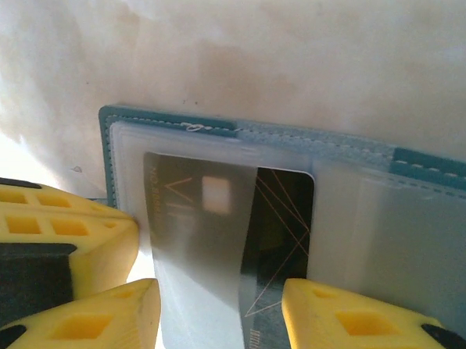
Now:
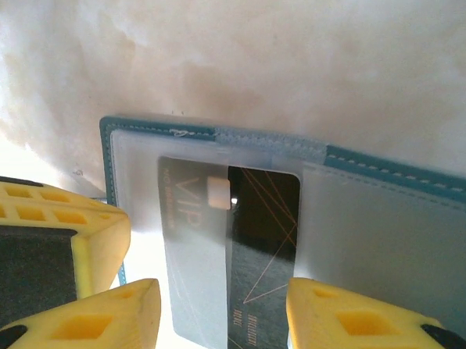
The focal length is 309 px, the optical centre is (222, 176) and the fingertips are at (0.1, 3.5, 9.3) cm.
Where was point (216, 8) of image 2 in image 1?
out of view
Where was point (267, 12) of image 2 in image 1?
out of view
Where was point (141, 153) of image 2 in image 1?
[146, 149]
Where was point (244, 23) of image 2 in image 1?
out of view
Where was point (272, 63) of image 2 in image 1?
[314, 41]
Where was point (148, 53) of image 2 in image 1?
[154, 29]
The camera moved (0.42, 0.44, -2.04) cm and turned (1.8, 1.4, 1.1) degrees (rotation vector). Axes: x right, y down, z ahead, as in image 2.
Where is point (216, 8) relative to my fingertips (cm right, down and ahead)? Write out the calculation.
Match in image 1: out of view, so can't triangulate
Estimated depth ≈ 10.0 cm
Right of the camera = (x − centre x) × depth / focal length = (216 − 222) × 10.0 / 309 = -0.2 cm
Down from the camera = (y − centre y) × depth / focal length = (8 − 176) × 10.0 / 309 = -5.4 cm
Offset = (right, down, depth) − fingertips = (-0.2, -5.4, 10.0) − (0.1, 3.5, 9.3) = (-0.3, -8.9, 0.7) cm
Between the fingers? no
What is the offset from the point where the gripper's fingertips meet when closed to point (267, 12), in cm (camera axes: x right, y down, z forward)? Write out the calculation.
Match in image 1: out of view, so can't triangulate
Estimated depth ≈ 9.3 cm
Right of the camera = (x − centre x) × depth / focal length = (267 − 222) × 9.3 / 309 = 1.4 cm
Down from the camera = (y − centre y) × depth / focal length = (12 − 176) × 9.3 / 309 = -4.9 cm
Offset = (right, down, depth) − fingertips = (1.4, -4.9, 9.3) − (0.1, 3.5, 9.3) = (1.3, -8.4, 0.0) cm
Between the fingers? no
